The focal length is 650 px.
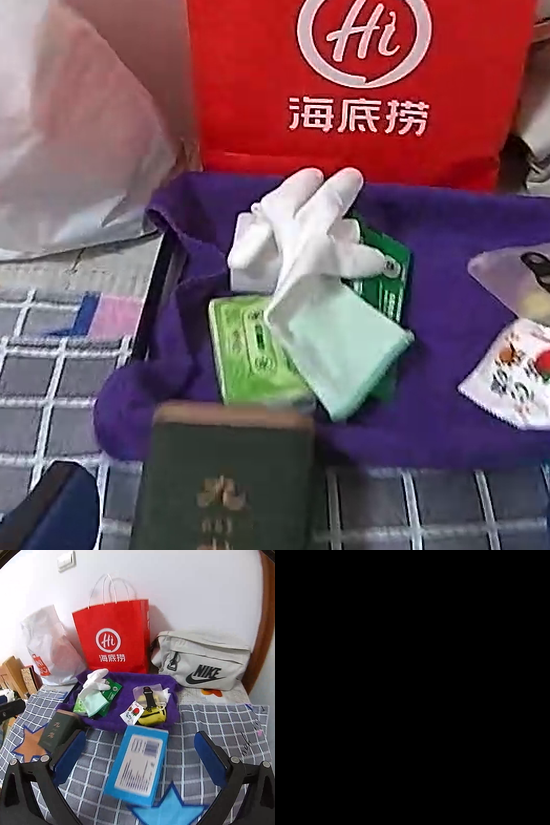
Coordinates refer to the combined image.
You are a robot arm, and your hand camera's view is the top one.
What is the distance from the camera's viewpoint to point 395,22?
38.0 centimetres

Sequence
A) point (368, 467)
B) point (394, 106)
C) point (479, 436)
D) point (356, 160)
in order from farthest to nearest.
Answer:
point (356, 160)
point (394, 106)
point (368, 467)
point (479, 436)

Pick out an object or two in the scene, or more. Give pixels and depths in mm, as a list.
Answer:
- red paper bag (365, 11): 376 mm
- purple cloth (439, 409): 369 mm
- mint cloth (345, 346): 362 mm
- small printed pouch (529, 372): 360 mm

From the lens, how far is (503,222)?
18.18 inches

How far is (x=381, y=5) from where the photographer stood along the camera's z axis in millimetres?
373

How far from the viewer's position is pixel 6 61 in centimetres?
31.9

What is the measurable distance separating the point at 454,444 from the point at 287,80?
25.4cm

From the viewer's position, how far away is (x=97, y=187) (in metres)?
0.421

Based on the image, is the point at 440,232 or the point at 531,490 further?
the point at 440,232

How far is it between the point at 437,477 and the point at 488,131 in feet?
0.799

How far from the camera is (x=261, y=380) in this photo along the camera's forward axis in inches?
13.91

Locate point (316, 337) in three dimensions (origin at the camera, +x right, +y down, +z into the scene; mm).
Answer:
(23, 35, 361)

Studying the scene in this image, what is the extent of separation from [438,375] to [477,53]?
210 mm

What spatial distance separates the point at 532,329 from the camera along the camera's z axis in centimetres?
37.3

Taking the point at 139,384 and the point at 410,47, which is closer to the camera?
the point at 139,384

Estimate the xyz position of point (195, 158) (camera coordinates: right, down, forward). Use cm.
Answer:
(-6.4, -9.2, 50.7)

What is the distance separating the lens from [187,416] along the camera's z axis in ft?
0.986

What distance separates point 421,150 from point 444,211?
0.162 ft
